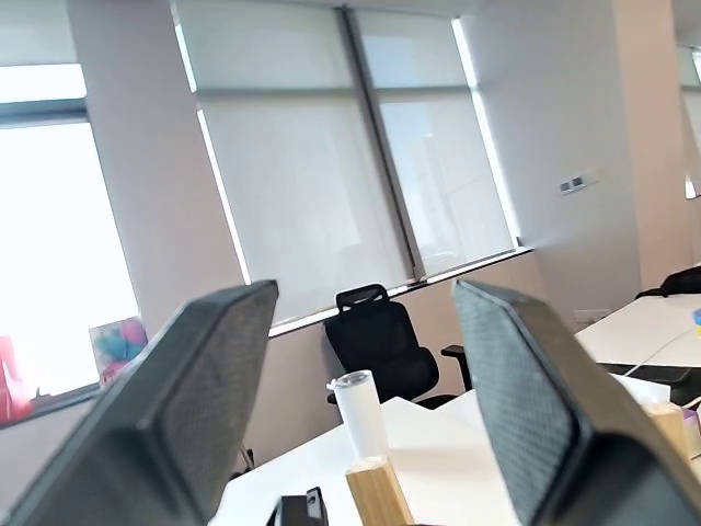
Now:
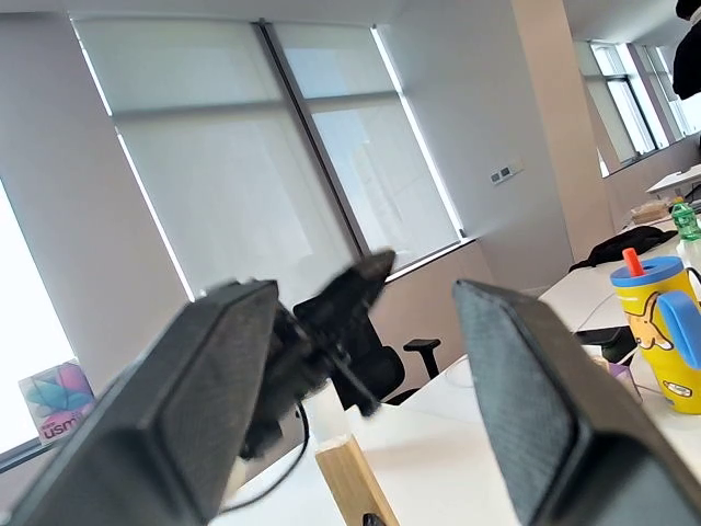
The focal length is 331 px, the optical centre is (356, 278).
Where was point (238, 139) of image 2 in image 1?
[305, 124]
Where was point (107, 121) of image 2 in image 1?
[190, 97]
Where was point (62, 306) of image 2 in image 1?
[134, 264]
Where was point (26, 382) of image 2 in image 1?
[95, 331]
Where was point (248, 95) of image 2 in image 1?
[320, 82]
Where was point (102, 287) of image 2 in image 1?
[169, 252]
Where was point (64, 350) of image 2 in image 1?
[131, 304]
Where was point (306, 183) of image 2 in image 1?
[364, 173]
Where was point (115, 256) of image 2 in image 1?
[183, 225]
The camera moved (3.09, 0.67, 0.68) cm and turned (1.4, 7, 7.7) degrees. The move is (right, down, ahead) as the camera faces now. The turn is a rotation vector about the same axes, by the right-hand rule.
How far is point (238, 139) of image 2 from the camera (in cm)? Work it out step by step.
Same point in image 1: (305, 124)
Lens distortion: small
Corrected for the turn = (305, 124) rotated by (-1.4, -7, -7.7) degrees = (243, 140)
Shift in x = 243 − 238 = 5 px, too small to triangulate
Estimated depth ≈ 193.9 cm
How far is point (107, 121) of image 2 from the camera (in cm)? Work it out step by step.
Same point in image 1: (190, 97)
Lens distortion: small
Corrected for the turn = (190, 97) rotated by (-1.4, -7, -7.7) degrees = (114, 122)
Shift in x = 114 − 107 = 7 px, too small to triangulate
Estimated depth ≈ 152.8 cm
